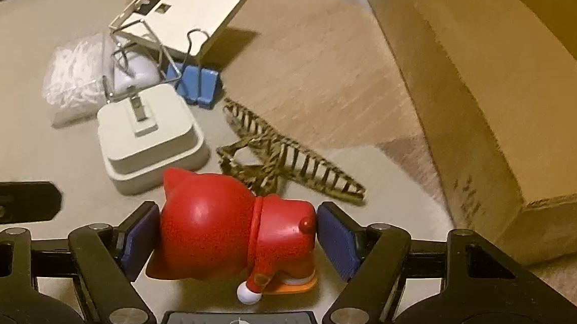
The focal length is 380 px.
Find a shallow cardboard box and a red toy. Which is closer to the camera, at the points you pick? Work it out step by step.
Shallow cardboard box: pixel (526, 86), depth ~ 24.8 cm
Red toy: pixel (218, 230), depth ~ 11.8 cm
Depths: 11.8 < 24.8
Answer: red toy
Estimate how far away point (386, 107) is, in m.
0.25
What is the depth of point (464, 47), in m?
0.29
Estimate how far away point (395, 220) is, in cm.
19.0
